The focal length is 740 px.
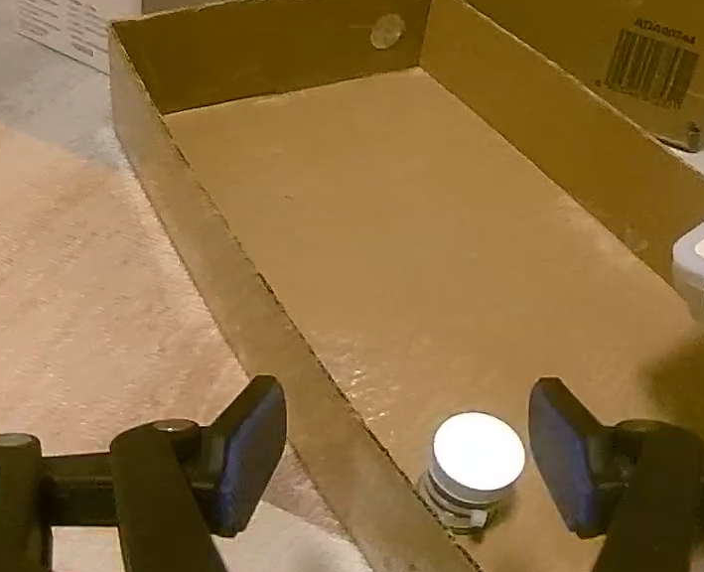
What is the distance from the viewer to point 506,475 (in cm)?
23.2

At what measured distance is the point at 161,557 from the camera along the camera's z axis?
72 mm

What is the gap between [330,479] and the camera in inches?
9.45

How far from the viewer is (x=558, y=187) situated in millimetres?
402

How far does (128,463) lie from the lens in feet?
0.310

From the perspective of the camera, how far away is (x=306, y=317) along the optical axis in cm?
31.6

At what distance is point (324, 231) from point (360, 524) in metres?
0.163

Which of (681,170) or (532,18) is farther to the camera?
(532,18)

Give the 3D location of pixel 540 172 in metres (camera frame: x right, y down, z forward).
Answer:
(0.108, -0.065, 0.411)

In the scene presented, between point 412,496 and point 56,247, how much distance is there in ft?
0.712

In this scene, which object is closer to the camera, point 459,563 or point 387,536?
point 459,563

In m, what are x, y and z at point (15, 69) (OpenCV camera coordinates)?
(-0.220, -0.134, 0.430)

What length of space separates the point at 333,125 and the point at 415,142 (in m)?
0.048

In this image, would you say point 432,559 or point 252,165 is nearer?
point 432,559

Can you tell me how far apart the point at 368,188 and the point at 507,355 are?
122mm

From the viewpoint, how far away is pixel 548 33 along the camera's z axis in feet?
1.457

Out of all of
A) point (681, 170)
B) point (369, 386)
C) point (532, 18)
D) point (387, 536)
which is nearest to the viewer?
point (387, 536)

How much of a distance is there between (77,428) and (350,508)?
0.106m

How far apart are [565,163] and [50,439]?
0.295 meters

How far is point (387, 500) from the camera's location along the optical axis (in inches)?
7.98

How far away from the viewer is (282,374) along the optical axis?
9.71 inches

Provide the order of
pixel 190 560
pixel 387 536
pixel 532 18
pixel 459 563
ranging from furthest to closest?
1. pixel 532 18
2. pixel 387 536
3. pixel 459 563
4. pixel 190 560

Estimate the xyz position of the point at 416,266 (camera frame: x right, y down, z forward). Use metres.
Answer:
(0.030, -0.009, 0.345)
